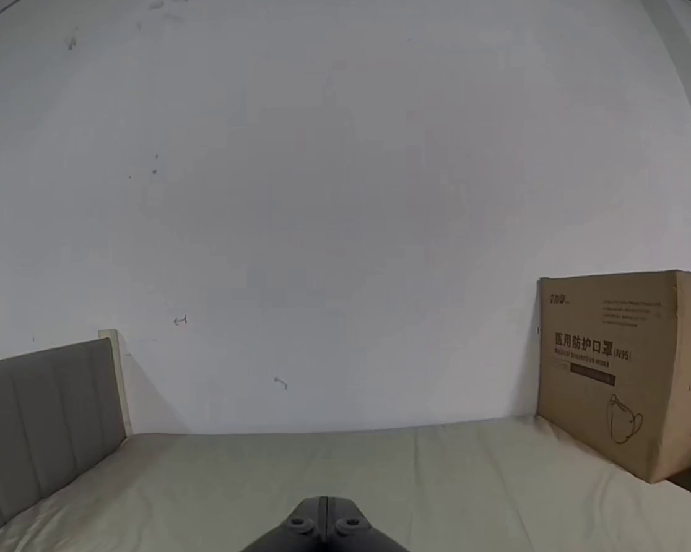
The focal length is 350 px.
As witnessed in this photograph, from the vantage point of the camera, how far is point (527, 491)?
59.2 centimetres

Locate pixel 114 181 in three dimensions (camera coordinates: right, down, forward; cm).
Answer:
(-84.0, -39.3, 110.8)

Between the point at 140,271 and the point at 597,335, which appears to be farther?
the point at 140,271

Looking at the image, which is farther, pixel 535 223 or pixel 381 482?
pixel 535 223

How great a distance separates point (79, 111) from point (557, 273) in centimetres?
199.6

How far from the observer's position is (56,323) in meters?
1.057

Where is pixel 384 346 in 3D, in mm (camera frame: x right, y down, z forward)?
(127, 224, 1103)

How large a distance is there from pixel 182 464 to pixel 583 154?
1.779 m

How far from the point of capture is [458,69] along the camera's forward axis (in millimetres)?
1183

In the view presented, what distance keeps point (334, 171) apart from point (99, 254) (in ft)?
2.897

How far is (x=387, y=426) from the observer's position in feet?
3.574

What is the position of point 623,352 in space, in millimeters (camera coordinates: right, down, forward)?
(723, 155, 712)

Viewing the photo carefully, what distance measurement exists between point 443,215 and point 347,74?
0.615 metres

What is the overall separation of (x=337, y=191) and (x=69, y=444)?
1104mm

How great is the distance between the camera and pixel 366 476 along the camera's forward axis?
2.407ft

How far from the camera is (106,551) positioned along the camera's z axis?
38.5 cm

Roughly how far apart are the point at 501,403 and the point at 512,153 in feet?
2.954

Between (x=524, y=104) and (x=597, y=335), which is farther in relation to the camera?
(x=524, y=104)

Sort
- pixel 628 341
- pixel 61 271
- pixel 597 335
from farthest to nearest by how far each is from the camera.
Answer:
pixel 61 271 → pixel 597 335 → pixel 628 341

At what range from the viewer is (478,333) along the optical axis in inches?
44.02

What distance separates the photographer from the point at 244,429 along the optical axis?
1.065 metres

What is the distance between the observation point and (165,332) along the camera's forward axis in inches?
42.41

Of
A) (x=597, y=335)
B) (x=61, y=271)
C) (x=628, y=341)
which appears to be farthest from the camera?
(x=61, y=271)
